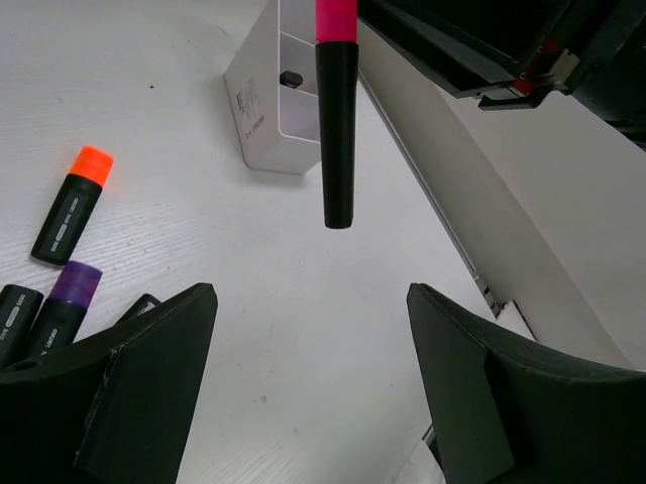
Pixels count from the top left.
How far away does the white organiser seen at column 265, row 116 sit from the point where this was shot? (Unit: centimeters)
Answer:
About 42.4 cm.
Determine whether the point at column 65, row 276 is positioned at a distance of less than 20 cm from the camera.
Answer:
No.
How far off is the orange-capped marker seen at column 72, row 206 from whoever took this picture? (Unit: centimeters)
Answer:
About 30.7 cm.
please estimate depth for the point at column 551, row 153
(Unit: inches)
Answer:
About 24.7 in.
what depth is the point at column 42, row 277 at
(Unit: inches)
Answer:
About 11.4 in.
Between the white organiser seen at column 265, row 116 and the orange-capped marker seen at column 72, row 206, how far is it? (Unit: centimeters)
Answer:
About 20.9 cm.
